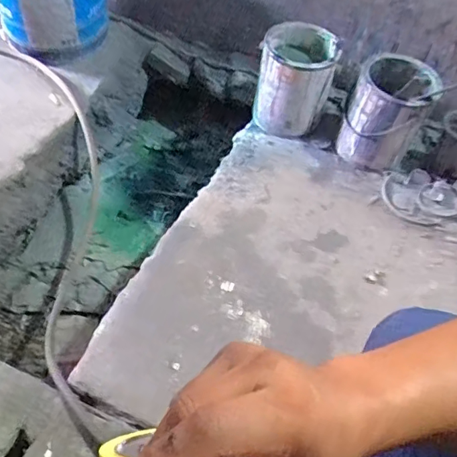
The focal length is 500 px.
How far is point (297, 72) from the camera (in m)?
1.03
